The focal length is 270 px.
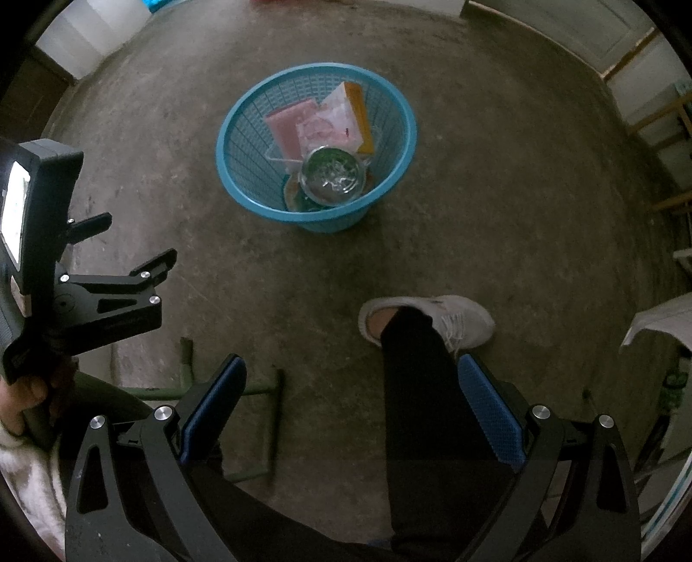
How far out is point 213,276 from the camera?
0.50 m

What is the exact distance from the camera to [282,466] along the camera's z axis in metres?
0.48

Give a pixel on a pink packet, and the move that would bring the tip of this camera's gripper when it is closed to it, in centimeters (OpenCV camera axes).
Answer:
(286, 128), offset (-9.6, -27.2, 20.6)

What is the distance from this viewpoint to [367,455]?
1.577 ft

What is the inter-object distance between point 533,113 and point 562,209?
293mm

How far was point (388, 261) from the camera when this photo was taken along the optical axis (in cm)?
49.1

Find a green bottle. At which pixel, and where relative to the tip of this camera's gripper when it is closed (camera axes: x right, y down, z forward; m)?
(331,175), offset (-0.021, -0.156, 0.136)

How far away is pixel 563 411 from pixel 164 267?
0.81 metres

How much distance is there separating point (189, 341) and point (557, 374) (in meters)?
0.83

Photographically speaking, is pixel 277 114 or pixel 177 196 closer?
pixel 277 114

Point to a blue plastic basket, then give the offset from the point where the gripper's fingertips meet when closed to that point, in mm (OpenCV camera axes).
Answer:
(242, 173), offset (-148, -194, 192)

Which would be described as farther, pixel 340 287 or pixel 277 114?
pixel 340 287

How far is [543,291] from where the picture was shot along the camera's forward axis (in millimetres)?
480

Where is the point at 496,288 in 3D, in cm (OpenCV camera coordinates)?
(29.3, -0.2, 48.4)

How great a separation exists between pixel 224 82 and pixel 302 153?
516 mm

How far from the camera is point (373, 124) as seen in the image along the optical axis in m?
0.35

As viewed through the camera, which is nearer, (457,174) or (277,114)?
(277,114)

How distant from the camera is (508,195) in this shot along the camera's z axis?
48.9cm

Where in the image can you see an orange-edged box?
[361,115]

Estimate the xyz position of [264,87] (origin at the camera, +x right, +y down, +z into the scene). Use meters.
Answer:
(-0.123, -0.289, 0.289)

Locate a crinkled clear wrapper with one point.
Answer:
(333, 126)

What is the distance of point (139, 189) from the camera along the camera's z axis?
1.679 feet
